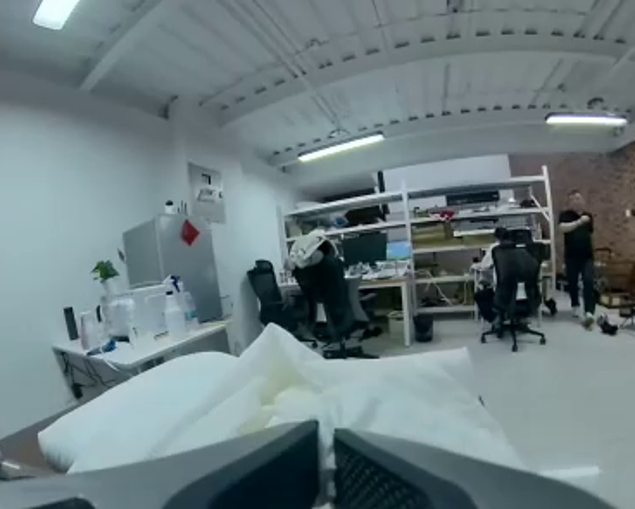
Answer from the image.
depth from camera for the spot at pixel column 383, row 66
1: 0.45m
2: 0.98m
3: 2.15m
4: 0.21m

3

depth from camera for the spot at pixel column 150, row 144
1: 2.21m
2: 19.44m
3: 4.56m
4: 9.42m

1

depth from camera for the spot at pixel column 471, row 213
1: 3.16m
2: 1.74m
3: 5.75m

1

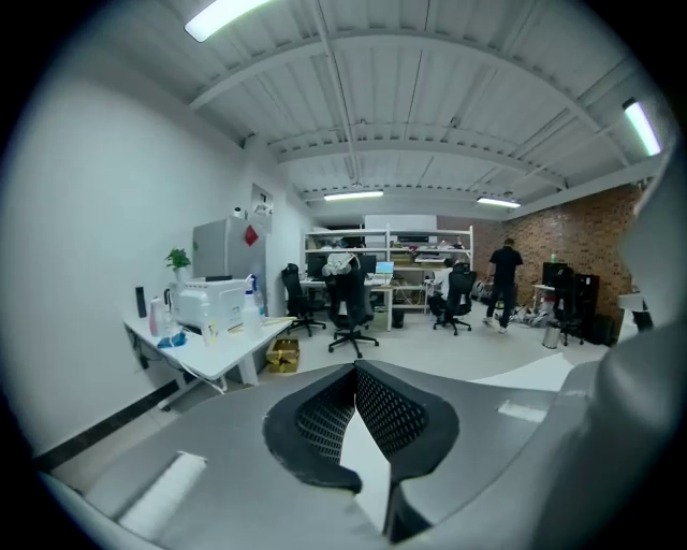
depth from camera for the spot at pixel column 383, row 268
1: 2.94m
2: 4.43m

1

depth from camera for the spot at pixel column 300, row 355
1: 1.02m
2: 0.57m
3: 1.85m
4: 3.34m

3

depth from camera for the spot at pixel column 276, row 297
1: 1.54m
2: 2.34m

2

